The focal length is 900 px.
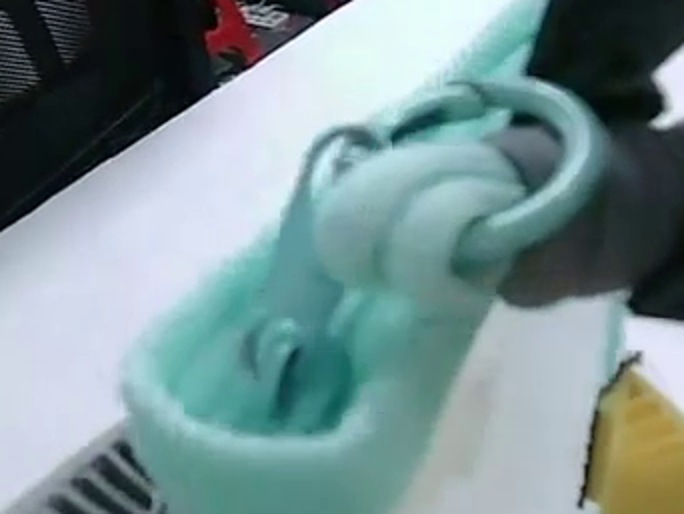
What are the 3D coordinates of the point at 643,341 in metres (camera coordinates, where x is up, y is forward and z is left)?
(-0.031, 0.350, -0.113)

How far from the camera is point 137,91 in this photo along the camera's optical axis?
70.2cm

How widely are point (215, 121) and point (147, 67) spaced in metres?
0.171

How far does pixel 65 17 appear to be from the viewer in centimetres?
60.8

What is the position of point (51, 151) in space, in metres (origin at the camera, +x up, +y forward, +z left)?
(0.079, 0.663, 0.218)

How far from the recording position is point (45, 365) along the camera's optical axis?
424 millimetres

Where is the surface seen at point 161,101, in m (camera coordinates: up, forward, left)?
(0.128, 0.728, 0.148)

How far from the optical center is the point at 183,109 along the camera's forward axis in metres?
0.748

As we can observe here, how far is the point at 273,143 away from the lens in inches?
20.48

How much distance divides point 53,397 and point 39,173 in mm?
302

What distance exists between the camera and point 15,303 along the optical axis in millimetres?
467

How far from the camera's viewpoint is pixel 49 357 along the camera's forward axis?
1.406ft

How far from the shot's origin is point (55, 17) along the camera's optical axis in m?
0.601

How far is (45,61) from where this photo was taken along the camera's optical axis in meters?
0.616
